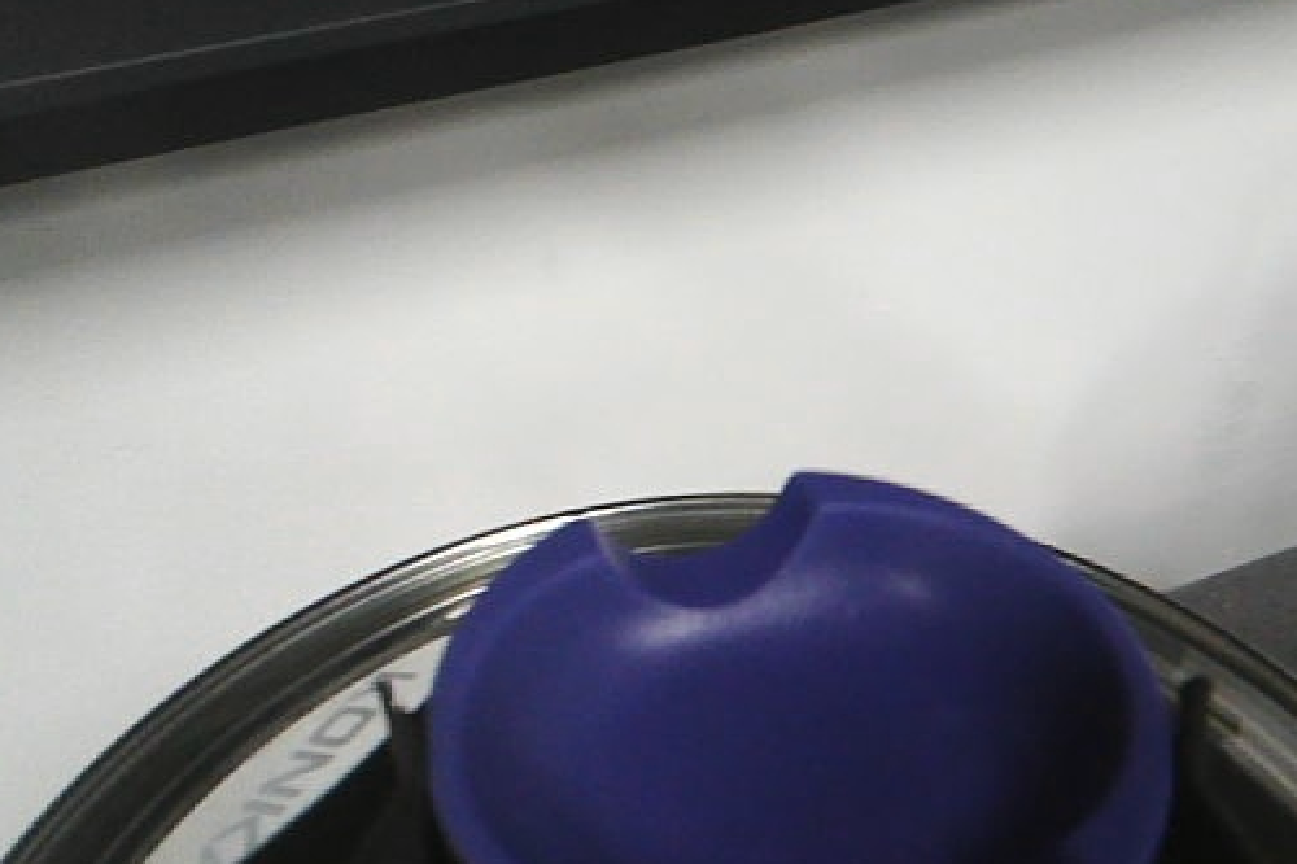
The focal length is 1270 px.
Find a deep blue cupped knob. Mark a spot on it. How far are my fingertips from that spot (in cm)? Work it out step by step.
Where the fingertips would meet: at (803, 776), depth ≈ 11.6 cm
Deep blue cupped knob: at (815, 777), depth ≈ 10.0 cm
Forward = object depth - fingertip depth = 10.0 - 11.6 = -1.6 cm
Right of the fingertips ≈ 0.1 cm
Down from the fingertips ≈ -0.5 cm
Straight-line distance = √(forward² + right² + down²) = √((-1.6)² + 0.1² + (-0.5)²) = 1.7 cm
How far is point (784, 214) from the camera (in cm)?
40.8
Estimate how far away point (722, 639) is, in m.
0.10
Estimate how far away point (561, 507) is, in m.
0.43
